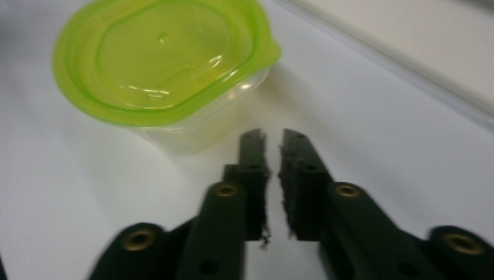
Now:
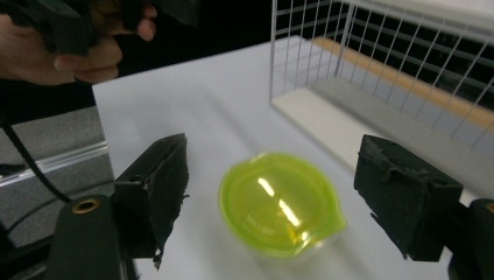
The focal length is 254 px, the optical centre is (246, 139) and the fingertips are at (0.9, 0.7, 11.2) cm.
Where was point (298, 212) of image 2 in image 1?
[202, 54]
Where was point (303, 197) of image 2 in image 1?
[207, 32]
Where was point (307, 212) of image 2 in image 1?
[216, 52]
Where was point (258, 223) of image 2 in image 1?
[138, 88]
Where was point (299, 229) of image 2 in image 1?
[206, 75]
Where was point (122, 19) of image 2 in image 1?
out of view
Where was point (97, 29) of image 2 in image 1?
out of view
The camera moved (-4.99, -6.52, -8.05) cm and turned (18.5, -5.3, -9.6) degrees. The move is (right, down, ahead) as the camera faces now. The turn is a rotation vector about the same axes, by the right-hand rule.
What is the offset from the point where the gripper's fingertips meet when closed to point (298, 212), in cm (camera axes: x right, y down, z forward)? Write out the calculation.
In image 1: (202, 54)
Lens distortion: small
Without the rotation = (202, 54) rotated by (-18.5, 5.3, 9.6) degrees = (235, 135)
Disparity in y = 135 − 212 = -77 px
Pixels from centre = 135 − 139 = -4 px
Depth = (focal length × move down − pixels from centre × move ahead) / disparity = (254 × (-6.52) − (-4) × (-8.05)) / (-77) = (-1656.08 − 32.2) / (-77) = -1688.28 / (-77) = 21.9 cm
Right of the camera = (x − centre x) × depth / focal length = (298 − 246) × 21.9 / 254 = 4.5 cm
Down from the camera = (y − centre y) × depth / focal length = (212 − 139) × 21.9 / 254 = 6.3 cm
From the fingertips = (right, down, depth) − fingertips = (4.5, 6.3, 21.9) − (0.9, 0.7, 11.2) = (3.6, 5.6, 10.7) cm
Is that point where the fingertips would close? no
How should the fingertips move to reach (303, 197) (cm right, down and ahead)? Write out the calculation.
In image 1: (207, 32)
Lens distortion: small
Without the rotation = (207, 32) rotated by (-18.5, 5.3, 9.6) degrees = (243, 117)
Disparity in y = 117 − 197 = -80 px
Pixels from centre = 117 − 139 = -22 px
Depth = (focal length × move down − pixels from centre × move ahead) / disparity = (254 × (-6.52) − (-22) × (-8.05)) / (-80) = (-1656.08 − 177.1) / (-80) = -1833.18 / (-80) = 22.9 cm
Right of the camera = (x − centre x) × depth / focal length = (303 − 246) × 22.9 / 254 = 5.1 cm
Down from the camera = (y − centre y) × depth / focal length = (197 − 139) × 22.9 / 254 = 5.2 cm
From the fingertips = (right, down, depth) − fingertips = (5.1, 5.2, 22.9) − (0.9, 0.7, 11.2) = (4.2, 4.5, 11.7) cm
Is that point where the fingertips would close? no
